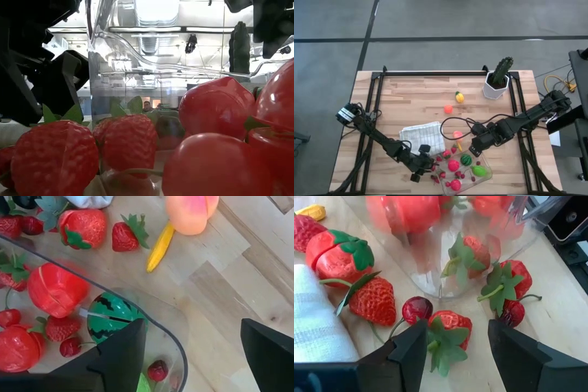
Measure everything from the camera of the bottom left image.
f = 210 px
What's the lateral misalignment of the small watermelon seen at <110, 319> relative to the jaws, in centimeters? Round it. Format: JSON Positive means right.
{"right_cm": -7}

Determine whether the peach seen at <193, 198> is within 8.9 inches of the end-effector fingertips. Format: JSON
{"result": true}

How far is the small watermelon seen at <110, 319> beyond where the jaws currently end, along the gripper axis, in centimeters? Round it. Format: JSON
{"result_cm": 7}

